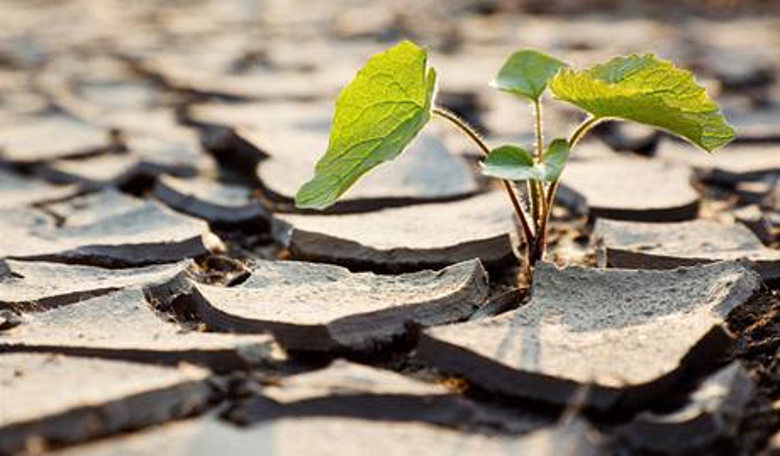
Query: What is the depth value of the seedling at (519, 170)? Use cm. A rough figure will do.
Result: I'd estimate 38 centimetres.
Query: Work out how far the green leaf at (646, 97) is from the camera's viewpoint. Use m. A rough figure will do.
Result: About 0.37 metres.
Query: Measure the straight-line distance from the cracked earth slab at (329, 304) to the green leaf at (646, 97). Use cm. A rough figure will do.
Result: Around 8 centimetres, point to point.
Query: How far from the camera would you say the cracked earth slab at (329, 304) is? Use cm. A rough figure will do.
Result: Its depth is about 37 centimetres.
